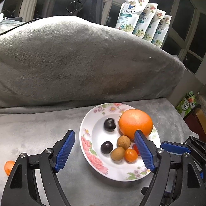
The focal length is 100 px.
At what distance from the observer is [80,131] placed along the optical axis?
163mm

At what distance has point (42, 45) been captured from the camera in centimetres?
11.0

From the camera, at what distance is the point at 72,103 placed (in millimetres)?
235

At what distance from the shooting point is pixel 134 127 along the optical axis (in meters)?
0.172

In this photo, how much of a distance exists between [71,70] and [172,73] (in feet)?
1.147

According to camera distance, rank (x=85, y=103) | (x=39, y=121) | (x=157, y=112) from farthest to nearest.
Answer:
(x=157, y=112)
(x=85, y=103)
(x=39, y=121)

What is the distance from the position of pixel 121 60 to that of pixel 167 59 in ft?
0.592

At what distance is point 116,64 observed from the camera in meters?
0.189

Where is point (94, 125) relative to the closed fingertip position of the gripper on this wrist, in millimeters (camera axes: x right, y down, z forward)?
(-20, 8, 67)

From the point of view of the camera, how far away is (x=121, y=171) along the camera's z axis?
136mm

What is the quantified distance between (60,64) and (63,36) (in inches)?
1.92

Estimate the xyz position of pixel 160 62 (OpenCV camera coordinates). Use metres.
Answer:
(0.168, -0.122, 0.234)

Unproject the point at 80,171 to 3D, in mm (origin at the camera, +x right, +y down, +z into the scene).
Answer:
(-40, 121, 136)

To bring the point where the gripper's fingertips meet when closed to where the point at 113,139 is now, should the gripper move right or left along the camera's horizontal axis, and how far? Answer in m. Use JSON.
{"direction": "right", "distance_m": 0.021}

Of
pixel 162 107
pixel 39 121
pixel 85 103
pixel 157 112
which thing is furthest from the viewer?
pixel 162 107

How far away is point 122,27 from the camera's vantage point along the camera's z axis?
0.990 feet

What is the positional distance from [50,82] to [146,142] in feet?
0.590

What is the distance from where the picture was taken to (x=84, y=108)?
24.4 cm

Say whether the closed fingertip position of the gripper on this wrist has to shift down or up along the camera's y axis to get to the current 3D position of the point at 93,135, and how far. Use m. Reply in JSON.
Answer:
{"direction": "down", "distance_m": 0.025}

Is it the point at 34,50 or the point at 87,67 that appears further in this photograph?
the point at 87,67

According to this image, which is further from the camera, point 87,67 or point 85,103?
point 85,103

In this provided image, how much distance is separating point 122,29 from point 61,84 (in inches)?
13.06

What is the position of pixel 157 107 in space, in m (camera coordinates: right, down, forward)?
(0.208, 0.014, 0.329)

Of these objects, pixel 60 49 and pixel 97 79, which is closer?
pixel 60 49

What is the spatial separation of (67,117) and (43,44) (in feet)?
0.531

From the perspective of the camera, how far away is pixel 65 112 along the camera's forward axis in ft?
0.719

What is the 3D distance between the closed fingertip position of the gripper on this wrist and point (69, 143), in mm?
51
